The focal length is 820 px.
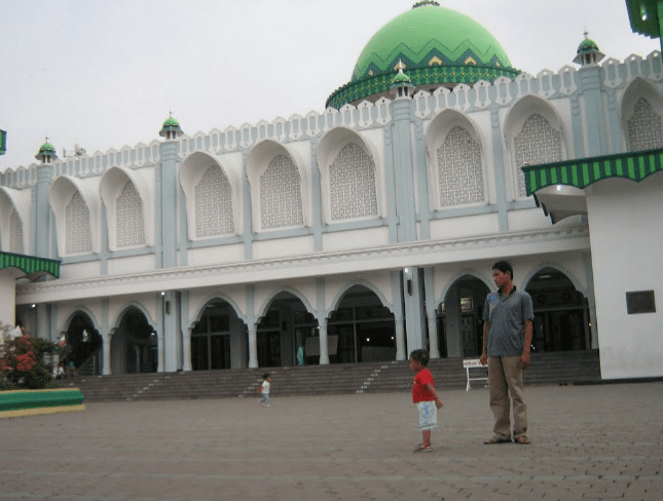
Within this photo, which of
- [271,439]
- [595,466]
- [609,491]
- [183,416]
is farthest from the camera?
[183,416]

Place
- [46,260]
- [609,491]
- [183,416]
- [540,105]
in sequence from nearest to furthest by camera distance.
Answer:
[609,491] → [183,416] → [540,105] → [46,260]

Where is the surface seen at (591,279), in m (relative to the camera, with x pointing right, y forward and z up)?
(7.26, 22.78, -0.82)

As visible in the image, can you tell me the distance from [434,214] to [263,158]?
6203mm

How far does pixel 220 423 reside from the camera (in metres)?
12.3

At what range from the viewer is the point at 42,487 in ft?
19.6

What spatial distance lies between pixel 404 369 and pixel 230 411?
7.97 meters

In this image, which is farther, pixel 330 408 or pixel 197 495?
pixel 330 408

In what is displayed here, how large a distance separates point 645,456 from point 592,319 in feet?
57.0

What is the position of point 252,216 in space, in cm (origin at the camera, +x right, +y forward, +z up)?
(-260, 2686, 113)

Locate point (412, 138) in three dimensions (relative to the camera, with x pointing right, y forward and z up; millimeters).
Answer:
(2506, 25188, 3474)

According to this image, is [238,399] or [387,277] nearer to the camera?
[238,399]

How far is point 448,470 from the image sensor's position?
5.91m

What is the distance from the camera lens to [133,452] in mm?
8312

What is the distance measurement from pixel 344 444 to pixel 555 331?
20781 mm

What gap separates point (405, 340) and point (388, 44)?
1304cm

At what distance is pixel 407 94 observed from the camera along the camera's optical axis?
25750 millimetres

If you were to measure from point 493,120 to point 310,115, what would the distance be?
5.96 m

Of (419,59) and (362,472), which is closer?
(362,472)

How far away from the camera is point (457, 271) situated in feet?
80.2

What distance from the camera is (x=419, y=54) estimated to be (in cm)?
3134

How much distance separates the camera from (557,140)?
78.4 ft

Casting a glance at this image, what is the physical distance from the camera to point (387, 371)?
75.0ft
